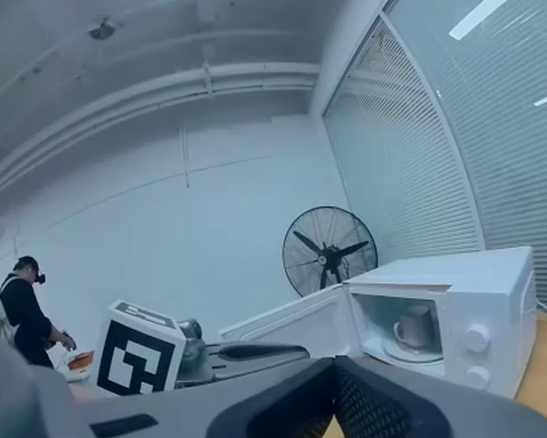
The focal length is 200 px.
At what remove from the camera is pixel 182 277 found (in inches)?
67.21

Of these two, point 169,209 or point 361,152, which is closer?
point 361,152

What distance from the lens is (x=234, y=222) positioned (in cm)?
182.7

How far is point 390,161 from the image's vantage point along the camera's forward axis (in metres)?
1.082

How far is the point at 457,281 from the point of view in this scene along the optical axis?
0.227m

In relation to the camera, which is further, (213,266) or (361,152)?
(213,266)

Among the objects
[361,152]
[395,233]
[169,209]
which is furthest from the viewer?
[169,209]

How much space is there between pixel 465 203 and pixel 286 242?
123.3 cm

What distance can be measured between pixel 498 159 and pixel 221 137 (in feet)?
6.956

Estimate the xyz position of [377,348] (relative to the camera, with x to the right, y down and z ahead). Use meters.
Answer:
(0.276, 0.360, 0.435)

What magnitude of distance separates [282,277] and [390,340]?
1295 mm

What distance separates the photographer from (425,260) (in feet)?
1.546

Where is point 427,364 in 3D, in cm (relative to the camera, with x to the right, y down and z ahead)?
(32.2, 31.3, 27.7)

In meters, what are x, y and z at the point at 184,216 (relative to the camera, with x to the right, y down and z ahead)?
(-0.792, -0.039, 1.839)

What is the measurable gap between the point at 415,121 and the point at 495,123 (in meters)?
0.421

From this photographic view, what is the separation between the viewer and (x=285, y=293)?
1670 millimetres

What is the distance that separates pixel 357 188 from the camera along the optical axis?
4.920 ft

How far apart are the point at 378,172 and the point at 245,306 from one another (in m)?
1.478

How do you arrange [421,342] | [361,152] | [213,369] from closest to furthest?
[213,369] → [421,342] → [361,152]

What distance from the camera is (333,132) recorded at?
1.723 meters

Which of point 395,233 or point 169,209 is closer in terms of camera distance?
point 395,233

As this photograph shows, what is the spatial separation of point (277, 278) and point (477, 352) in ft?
5.292

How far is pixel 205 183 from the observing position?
1.919m
